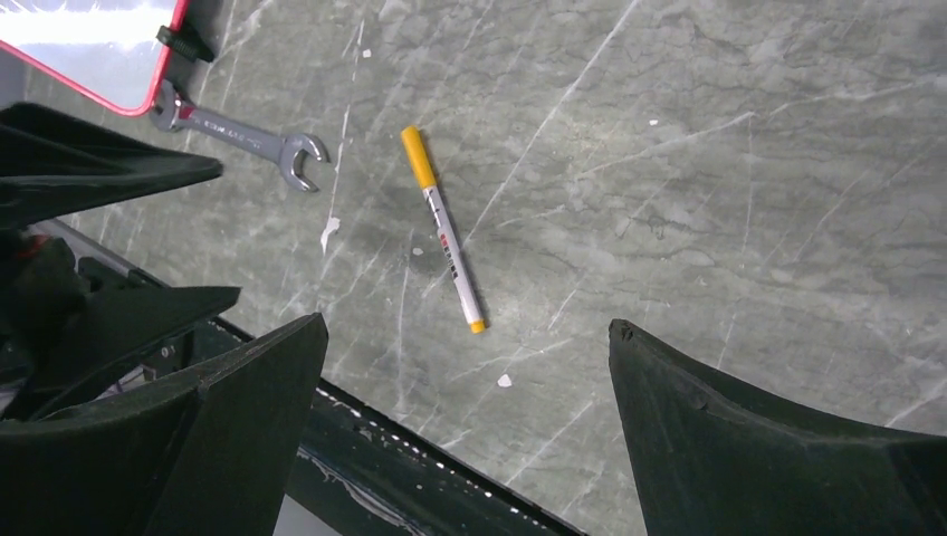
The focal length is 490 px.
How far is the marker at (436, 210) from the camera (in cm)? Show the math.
Real size ≈ 14.3 cm
Edges: (407, 127), (480, 332)
Apparent size = √((480 - 407)² + (332 - 127)²) = 218 px
Distance from the camera = focal length · real size / apparent size = 490 · 14.3 / 218 = 32.1 cm
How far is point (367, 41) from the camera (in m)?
0.336
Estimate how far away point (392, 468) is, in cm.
37.6
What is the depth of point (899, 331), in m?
0.221
